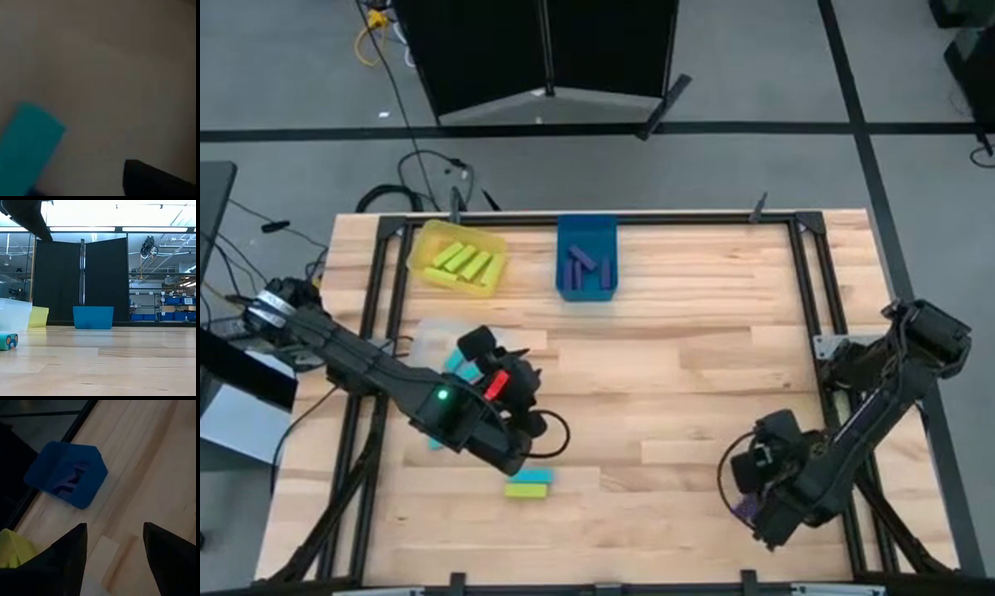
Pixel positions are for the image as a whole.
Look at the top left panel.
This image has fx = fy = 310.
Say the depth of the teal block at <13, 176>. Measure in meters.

0.138 m.

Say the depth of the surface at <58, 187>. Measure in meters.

0.160 m.

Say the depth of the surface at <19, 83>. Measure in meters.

0.153 m.

